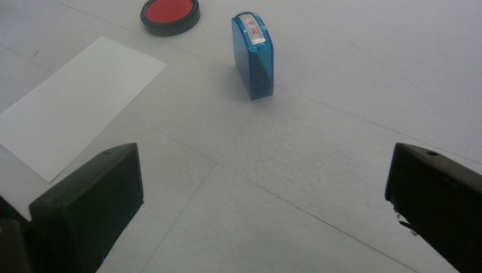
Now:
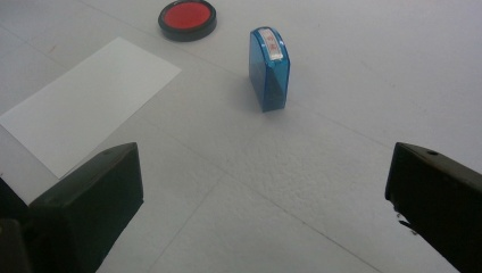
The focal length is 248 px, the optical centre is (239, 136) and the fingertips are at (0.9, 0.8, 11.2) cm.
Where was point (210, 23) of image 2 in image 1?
[193, 15]
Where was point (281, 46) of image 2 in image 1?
[263, 30]
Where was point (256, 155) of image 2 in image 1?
[246, 144]
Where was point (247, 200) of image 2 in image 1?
[239, 190]
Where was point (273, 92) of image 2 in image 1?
[259, 79]
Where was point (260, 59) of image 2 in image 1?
[243, 45]
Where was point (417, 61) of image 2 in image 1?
[406, 37]
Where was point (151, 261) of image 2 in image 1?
[146, 257]
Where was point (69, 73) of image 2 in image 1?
[54, 76]
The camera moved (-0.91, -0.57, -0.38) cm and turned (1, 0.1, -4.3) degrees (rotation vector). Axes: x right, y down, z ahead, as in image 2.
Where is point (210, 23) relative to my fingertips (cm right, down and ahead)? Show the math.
In image 1: (193, 15)
Lens distortion: small
Without the rotation = (193, 15) rotated by (-1, -0.1, 4.3) degrees = (202, 17)
Shift in x = 202 − 210 = -8 px, too small to triangulate
Depth by eye ≈ 28.2 cm
Right of the camera ≈ -3.3 cm
Down from the camera ≈ -13.0 cm
Offset = (right, down, depth) − fingertips = (-3.3, -13.0, 28.2) − (0.9, 0.8, 11.2) = (-4.2, -13.8, 17.0) cm
Between the fingers? no
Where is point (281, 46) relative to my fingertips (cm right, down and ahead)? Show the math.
In image 1: (263, 30)
Lens distortion: small
Without the rotation = (263, 30) rotated by (-1, -0.1, 4.3) degrees = (270, 37)
Shift in x = 270 − 281 = -11 px
Pixels from centre = 270 − 239 = 31 px
Depth = (focal length × move right − pixels from centre × move ahead) ÷ shift = (248 × (-0.91) − 31 × (-0.38)) ÷ (-11) = (-225.68 − (-11.78)) ÷ (-11) = -213.9 ÷ (-11) = 19.4 cm
Right of the camera = (x − centre x) × depth ÷ focal length = (281 − 239) × 19.4 ÷ 248 = 3.3 cm
Down from the camera = (y − centre y) × depth ÷ focal length = (46 − 136) × 19.4 ÷ 248 = -7.0 cm
Offset = (right, down, depth) − fingertips = (3.3, -7.0, 19.4) − (0.9, 0.8, 11.2) = (2.4, -7.8, 8.2) cm
Between the fingers? no
